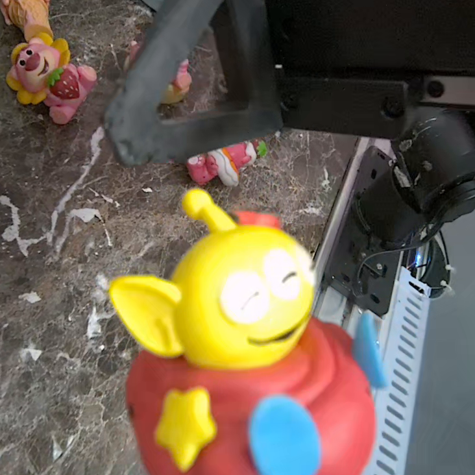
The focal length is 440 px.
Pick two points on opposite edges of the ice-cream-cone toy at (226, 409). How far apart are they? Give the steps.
Real span ≈ 3.5 cm
Endpoints: (139, 447), (352, 355)
Span in pixels = √((352 − 139)² + (447 − 355)²) = 232 px
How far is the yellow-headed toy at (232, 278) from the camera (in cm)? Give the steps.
Real span ≈ 2.4 cm
Endpoints: (167, 357), (276, 227)
Span in pixels = √((276 − 167)² + (357 − 227)²) = 170 px
Depth = focal length × real span ÷ span in pixels = 440 × 2.4 ÷ 170 = 6.2 cm
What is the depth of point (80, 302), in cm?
30.5
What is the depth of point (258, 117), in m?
0.16
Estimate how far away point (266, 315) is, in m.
0.06
